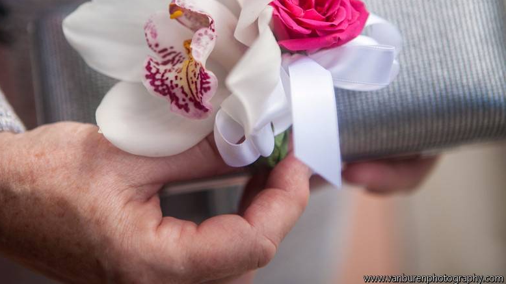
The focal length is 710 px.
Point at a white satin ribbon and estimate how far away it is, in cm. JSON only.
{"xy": [313, 101], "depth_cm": 28.0}
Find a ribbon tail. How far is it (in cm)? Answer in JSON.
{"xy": [315, 118], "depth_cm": 27.8}
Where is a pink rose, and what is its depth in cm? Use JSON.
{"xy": [317, 8], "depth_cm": 29.9}
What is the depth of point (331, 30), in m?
0.291
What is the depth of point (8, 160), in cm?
30.8
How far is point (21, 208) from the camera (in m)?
0.302
